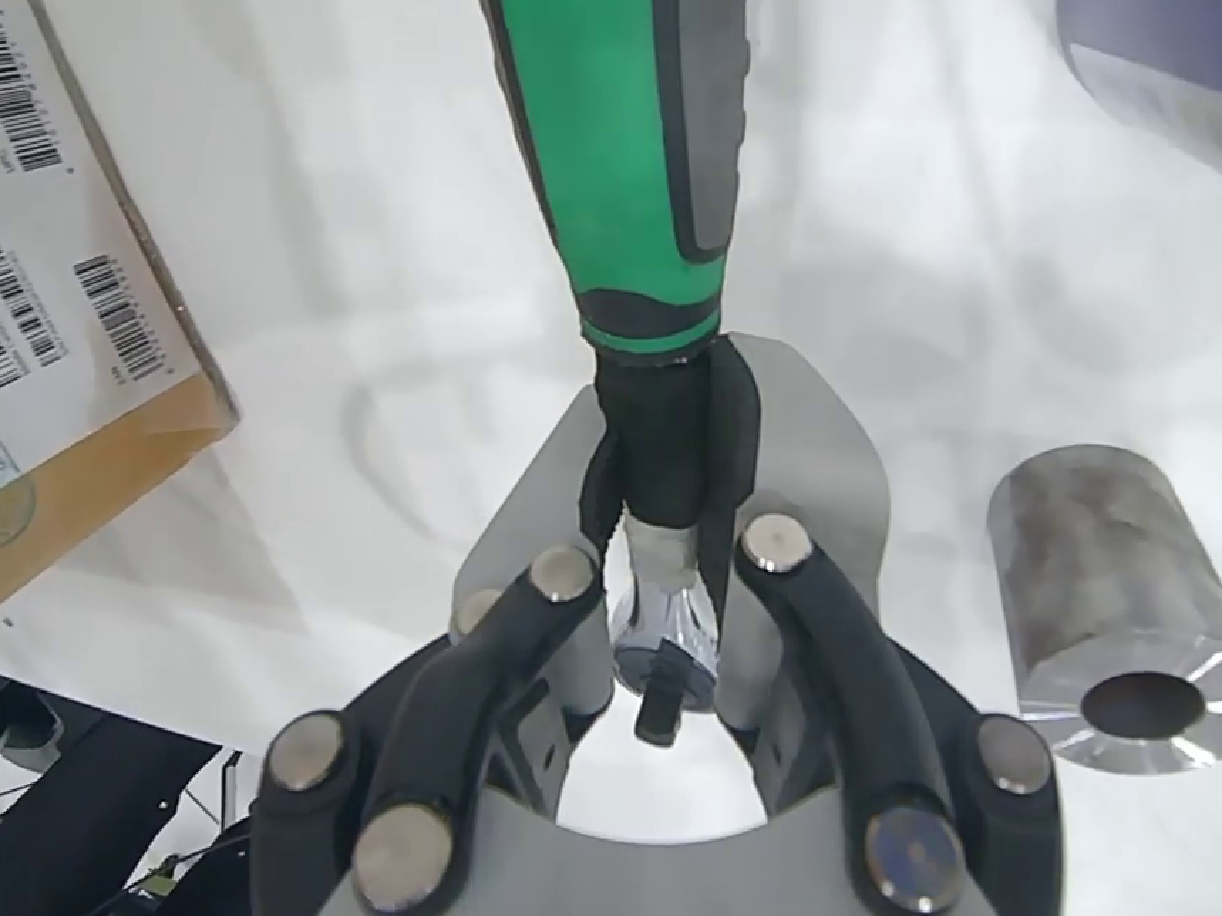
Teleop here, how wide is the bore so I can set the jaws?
roughly 3.9 cm

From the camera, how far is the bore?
roughly 10.9 cm

